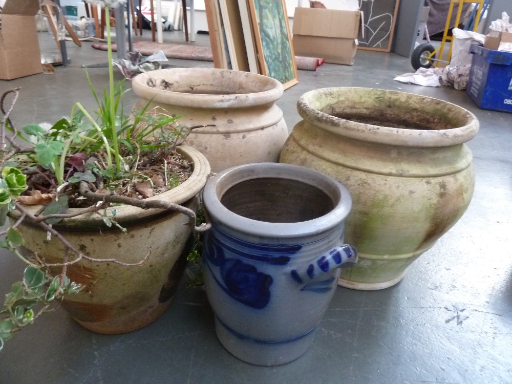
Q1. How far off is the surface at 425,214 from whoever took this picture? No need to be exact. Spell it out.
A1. one thousand seven millimetres

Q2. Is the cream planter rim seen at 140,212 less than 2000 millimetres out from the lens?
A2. yes

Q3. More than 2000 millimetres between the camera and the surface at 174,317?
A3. no

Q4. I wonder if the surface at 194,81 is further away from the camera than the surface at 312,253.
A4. yes

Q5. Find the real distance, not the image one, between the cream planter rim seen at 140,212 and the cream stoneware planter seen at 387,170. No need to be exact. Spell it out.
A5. four hundred sixty-four millimetres

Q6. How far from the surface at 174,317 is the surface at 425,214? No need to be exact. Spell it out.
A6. five hundred twenty-six millimetres

